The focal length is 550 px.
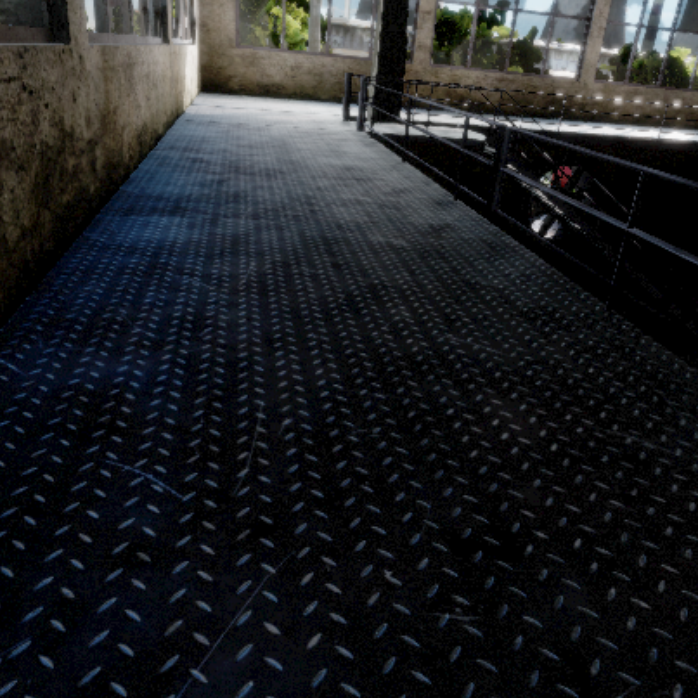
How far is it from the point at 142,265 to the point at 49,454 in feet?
4.32

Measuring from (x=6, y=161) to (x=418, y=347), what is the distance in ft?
5.33

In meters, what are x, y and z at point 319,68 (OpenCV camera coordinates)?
(-0.61, -5.91, 10.99)

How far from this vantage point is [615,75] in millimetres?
27608

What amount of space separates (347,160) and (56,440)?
4528 mm

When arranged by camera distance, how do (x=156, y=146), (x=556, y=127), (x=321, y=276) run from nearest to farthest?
(x=321, y=276)
(x=156, y=146)
(x=556, y=127)

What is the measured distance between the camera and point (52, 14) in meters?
2.55

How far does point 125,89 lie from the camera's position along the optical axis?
153 inches

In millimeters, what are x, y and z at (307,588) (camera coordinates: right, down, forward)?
(-78, 467, 1189)

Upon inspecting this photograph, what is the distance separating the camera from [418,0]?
10.7m

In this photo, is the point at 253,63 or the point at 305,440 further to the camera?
the point at 253,63

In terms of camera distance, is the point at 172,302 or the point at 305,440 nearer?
the point at 305,440

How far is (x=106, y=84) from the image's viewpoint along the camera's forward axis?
10.9 feet

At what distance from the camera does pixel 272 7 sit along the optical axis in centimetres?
2364

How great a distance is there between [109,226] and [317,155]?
300 cm

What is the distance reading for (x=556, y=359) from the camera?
2079 mm

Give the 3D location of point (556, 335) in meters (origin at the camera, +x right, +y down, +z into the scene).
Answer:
(0.86, -0.07, 2.26)

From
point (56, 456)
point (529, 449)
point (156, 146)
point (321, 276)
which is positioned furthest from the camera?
point (156, 146)

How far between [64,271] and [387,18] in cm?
760

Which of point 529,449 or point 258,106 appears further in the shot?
point 258,106

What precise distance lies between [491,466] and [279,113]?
8.45 meters

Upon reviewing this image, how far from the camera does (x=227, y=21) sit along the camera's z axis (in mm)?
10303

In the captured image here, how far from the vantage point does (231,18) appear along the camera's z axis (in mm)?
10283
